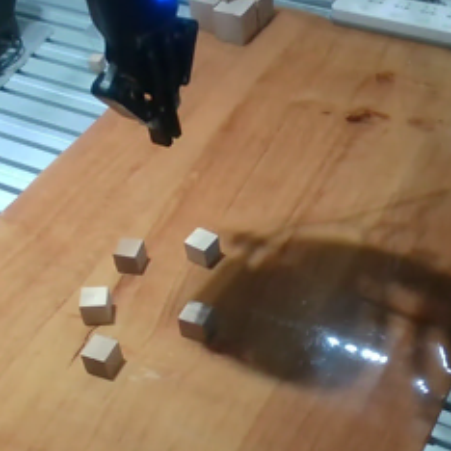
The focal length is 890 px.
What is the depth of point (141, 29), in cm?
71.9
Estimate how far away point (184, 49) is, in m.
0.80
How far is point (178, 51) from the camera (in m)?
0.81
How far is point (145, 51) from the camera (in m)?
0.75
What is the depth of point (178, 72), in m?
0.81
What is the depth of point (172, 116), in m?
0.82
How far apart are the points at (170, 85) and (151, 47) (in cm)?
4.7
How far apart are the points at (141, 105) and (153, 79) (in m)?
0.02
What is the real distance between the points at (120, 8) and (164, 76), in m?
0.09
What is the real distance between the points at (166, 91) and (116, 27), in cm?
9.3
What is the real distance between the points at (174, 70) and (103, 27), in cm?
8.4
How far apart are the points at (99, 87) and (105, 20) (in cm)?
5.6
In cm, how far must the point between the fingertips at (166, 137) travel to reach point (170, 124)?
2.2
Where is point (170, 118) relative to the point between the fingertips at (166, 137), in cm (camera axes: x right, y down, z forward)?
0.6, -1.4, -2.0
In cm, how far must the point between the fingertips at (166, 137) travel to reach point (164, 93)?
5.0
